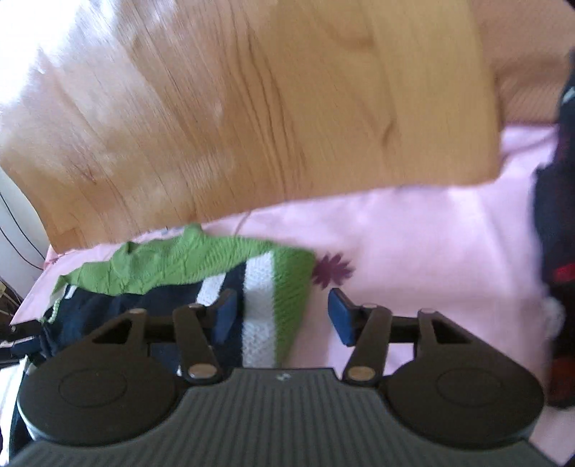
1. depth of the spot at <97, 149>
24.0 centimetres.
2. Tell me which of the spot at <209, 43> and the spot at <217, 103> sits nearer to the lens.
The spot at <209, 43>.
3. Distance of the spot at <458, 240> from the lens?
16.1 centimetres.
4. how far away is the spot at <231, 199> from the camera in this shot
23.9 centimetres.
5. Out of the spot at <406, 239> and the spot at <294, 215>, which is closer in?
The spot at <406, 239>.
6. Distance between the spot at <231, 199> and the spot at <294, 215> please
5.9 centimetres.
